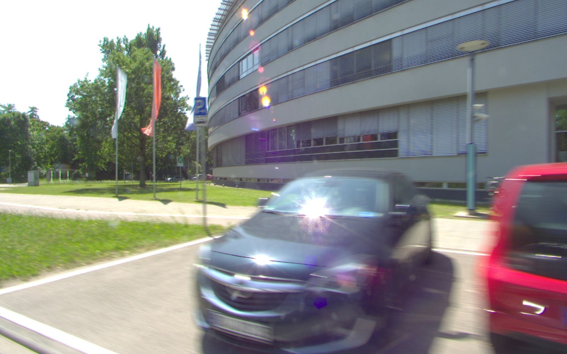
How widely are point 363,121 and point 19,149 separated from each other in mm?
66670

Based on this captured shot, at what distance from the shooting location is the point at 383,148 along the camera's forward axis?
18.8 m

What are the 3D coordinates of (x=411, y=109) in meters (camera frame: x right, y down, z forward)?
(6.59, -3.33, 17.43)

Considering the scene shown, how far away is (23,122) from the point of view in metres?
62.0

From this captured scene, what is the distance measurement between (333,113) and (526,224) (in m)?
18.5

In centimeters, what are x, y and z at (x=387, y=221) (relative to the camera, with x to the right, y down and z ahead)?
(105, 42, 341)

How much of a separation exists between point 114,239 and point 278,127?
19.5 metres

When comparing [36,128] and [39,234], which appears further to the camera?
[36,128]

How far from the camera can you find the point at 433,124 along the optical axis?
1657 centimetres

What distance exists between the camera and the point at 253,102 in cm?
2866

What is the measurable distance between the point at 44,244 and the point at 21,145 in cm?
7173

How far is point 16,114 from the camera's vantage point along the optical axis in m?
63.2

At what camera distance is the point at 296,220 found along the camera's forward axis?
3415 mm

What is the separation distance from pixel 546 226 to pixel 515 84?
1403cm

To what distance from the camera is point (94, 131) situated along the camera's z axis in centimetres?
2919

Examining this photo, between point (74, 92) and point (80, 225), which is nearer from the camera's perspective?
point (80, 225)

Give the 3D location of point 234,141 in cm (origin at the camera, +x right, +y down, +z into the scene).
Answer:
(-490, -344, 3446)

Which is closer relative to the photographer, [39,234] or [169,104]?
[39,234]

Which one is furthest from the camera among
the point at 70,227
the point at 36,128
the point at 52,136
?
the point at 52,136

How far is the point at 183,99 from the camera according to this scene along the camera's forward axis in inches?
1096

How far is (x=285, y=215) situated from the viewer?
372 centimetres

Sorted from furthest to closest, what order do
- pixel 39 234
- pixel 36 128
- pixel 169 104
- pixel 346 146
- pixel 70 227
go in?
pixel 36 128, pixel 169 104, pixel 346 146, pixel 70 227, pixel 39 234

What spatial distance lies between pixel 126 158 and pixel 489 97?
32964mm
